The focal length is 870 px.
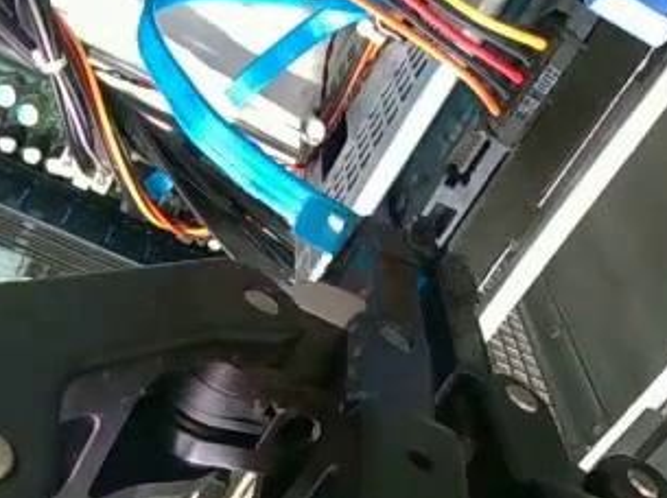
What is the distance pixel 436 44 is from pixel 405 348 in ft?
0.256

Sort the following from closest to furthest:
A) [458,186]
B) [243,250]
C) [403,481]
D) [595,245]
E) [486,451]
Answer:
[403,481] → [486,451] → [458,186] → [243,250] → [595,245]

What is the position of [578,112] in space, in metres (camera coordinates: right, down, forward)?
(0.051, -0.028, 0.184)

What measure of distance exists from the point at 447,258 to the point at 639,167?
0.167m

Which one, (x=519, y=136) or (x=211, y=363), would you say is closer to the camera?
(x=211, y=363)

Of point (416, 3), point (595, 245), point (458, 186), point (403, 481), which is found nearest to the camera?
point (403, 481)

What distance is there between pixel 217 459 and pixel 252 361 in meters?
0.013

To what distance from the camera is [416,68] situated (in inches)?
8.21

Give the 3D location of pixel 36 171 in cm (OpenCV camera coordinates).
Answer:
(-10.9, -2.8, 32.3)

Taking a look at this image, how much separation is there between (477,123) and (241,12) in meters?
0.163

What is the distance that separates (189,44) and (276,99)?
1.48 inches

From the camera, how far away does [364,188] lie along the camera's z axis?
0.654 ft

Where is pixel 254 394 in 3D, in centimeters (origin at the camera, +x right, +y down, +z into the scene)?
(-1.0, 1.8, 10.6)

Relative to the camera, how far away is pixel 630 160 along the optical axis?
0.304m

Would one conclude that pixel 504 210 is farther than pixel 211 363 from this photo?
Yes

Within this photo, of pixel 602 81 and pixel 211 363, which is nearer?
pixel 211 363

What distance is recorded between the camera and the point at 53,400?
0.078 m

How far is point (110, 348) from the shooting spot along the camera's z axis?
8.9 cm

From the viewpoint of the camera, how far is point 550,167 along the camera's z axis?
0.190 metres

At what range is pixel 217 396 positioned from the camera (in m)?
0.105

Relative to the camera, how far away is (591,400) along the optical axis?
0.858 ft

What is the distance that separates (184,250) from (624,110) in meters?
0.197

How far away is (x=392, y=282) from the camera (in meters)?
0.136
